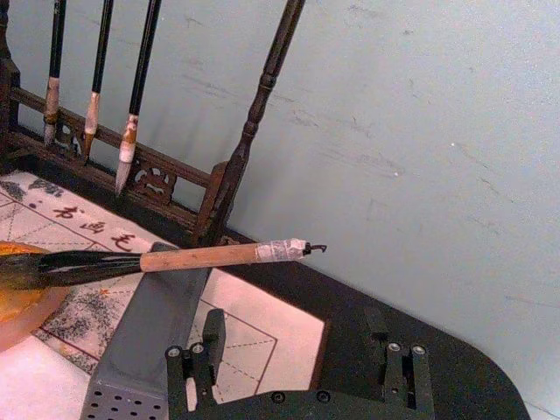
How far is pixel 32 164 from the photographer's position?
0.411 m

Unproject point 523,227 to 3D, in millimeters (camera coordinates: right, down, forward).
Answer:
(263, 18, 366)

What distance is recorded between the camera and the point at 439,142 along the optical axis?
1.178 ft

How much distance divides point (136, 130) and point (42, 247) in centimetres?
14.0

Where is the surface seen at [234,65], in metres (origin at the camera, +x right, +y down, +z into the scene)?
(-0.049, -0.165, 0.389)

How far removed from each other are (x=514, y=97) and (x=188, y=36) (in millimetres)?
348

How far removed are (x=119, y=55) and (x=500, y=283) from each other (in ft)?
1.746

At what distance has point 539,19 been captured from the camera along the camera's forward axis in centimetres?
30.2

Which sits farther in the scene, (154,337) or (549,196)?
(549,196)

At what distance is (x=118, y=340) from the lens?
188 mm

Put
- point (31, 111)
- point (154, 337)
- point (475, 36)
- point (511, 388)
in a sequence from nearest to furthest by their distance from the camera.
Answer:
point (154, 337) → point (475, 36) → point (511, 388) → point (31, 111)

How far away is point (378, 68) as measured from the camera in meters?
0.350

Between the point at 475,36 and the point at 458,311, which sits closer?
the point at 475,36

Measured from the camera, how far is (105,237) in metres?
0.353

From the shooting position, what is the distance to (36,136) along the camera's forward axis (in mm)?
431

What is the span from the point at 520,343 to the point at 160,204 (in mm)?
446

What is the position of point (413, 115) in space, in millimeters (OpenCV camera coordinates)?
(141, -99, 357)

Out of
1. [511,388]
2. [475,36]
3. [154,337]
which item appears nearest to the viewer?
[154,337]

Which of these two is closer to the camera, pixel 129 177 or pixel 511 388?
pixel 129 177

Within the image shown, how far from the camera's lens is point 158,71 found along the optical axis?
0.418 metres

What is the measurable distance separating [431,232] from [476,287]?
8.7cm

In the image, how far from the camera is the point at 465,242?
0.389 meters

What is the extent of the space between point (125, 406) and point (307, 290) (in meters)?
0.256
